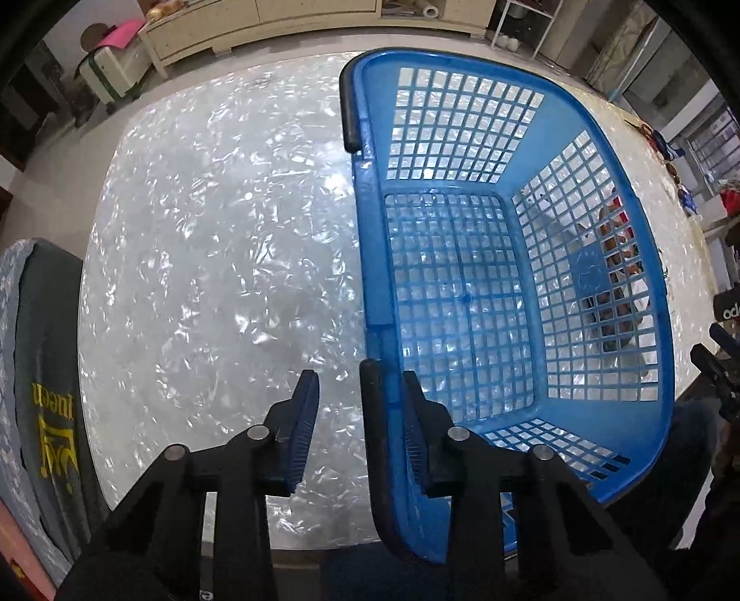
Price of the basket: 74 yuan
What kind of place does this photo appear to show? It appears to be an indoor room in a home, with furniture around the edges.
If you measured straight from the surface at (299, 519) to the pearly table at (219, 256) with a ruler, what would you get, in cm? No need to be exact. Looks like 25 cm.
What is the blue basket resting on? The blue basket is resting on a table with a shiny, pearly white top.
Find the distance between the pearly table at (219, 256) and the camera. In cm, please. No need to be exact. It's about 24 cm away.
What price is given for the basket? 74 yuan
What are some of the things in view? Plastic basket, table, black gripper fingers, low cabinet, dark bag-like item with yellow lettering
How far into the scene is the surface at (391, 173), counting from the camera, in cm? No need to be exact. It's roughly 23 cm from the lens.
